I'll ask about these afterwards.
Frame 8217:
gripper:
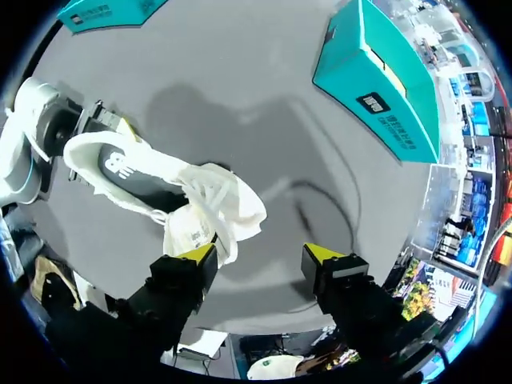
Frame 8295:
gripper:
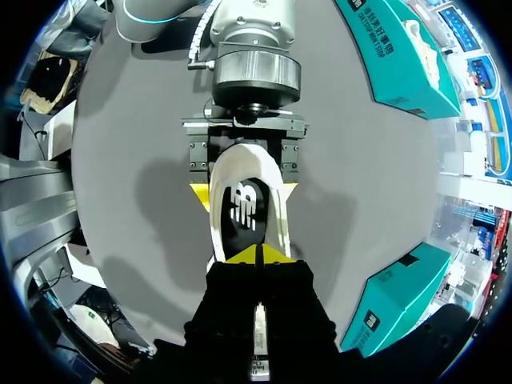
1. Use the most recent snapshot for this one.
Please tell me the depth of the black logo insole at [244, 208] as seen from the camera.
Depth: 19cm.
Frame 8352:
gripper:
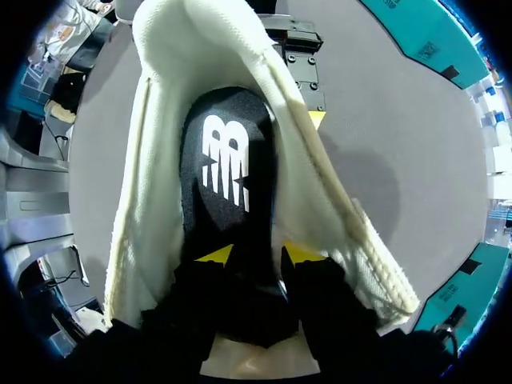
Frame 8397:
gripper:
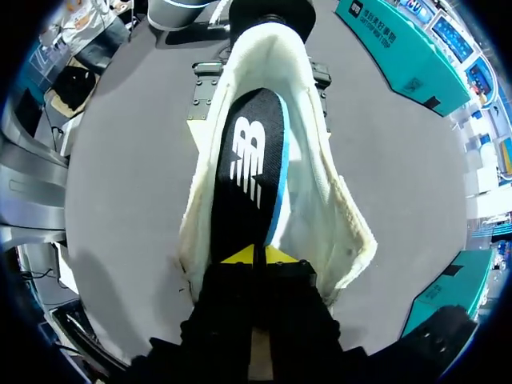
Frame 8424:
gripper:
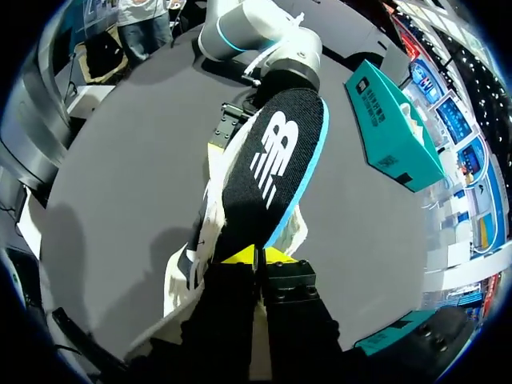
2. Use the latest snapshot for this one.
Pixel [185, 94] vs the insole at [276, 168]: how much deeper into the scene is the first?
Depth difference is 16cm.
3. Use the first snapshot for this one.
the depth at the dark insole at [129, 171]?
Looks like 19cm.
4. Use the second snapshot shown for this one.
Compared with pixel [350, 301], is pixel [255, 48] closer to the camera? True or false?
true
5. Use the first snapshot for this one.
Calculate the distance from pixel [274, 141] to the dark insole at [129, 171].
23cm or so.
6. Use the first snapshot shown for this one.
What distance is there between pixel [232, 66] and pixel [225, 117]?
Roughly 10cm in a straight line.
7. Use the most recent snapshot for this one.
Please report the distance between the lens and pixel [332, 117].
37cm, roughly.
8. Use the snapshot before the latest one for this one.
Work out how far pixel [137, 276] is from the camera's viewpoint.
Roughly 14cm.
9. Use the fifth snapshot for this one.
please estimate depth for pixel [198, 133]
Maybe 24cm.
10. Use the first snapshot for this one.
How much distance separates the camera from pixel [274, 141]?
28cm.
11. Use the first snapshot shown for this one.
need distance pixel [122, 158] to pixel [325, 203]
It comes to 36cm.
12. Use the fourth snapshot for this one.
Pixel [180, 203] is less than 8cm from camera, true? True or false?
false
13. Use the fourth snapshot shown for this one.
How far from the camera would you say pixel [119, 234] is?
Depth: 15cm.
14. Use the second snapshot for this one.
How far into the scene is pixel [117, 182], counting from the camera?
Estimated at 20cm.
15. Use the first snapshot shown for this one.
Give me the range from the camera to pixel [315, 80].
Roughly 27cm from the viewpoint.
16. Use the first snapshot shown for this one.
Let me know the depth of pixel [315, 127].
Looks like 29cm.
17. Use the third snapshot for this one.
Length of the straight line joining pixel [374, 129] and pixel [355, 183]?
Estimated: 6cm.
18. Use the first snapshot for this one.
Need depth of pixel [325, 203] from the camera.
Roughly 32cm from the viewpoint.
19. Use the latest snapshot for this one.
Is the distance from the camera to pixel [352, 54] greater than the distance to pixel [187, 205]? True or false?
true
